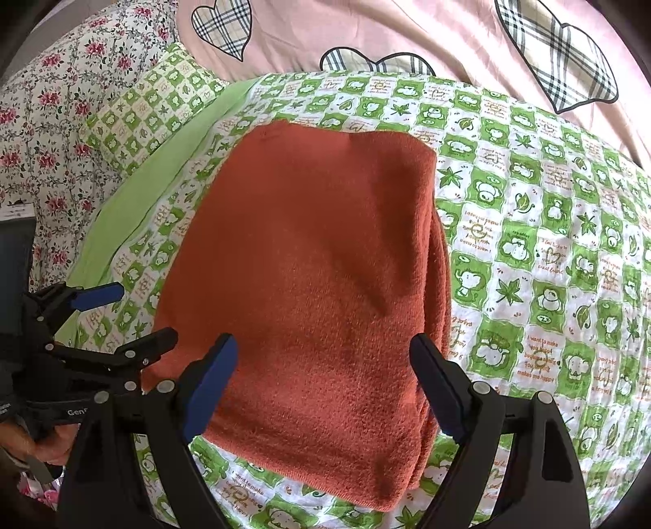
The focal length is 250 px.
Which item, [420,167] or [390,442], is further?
[420,167]

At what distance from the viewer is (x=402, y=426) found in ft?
0.37

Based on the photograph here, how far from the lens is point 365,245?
167mm

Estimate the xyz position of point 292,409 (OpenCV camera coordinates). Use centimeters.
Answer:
(-1.9, 8.9, 13.8)

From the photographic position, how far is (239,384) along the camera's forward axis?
5.89 inches

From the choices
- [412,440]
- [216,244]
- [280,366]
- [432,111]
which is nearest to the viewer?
[412,440]

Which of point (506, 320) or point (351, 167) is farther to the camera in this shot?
point (351, 167)

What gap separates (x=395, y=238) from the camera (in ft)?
0.52

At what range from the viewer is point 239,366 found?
154mm

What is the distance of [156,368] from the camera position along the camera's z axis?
0.17 m

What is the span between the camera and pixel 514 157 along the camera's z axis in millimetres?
193

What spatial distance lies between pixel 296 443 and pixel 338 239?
0.14 metres

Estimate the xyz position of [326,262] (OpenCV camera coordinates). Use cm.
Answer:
(0.2, -0.3, 16.9)

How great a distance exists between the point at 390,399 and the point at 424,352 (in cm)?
5.2

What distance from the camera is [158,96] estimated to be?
0.39 meters

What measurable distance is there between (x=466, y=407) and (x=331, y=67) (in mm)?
484

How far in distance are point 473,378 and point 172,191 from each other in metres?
0.45

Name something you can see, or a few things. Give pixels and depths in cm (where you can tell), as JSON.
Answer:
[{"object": "green-and-white check", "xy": [151, 109], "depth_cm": 39.6}, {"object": "quilt", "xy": [548, 243]}, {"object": "folded rust-orange knit garment", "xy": [310, 267], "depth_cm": 16.9}]
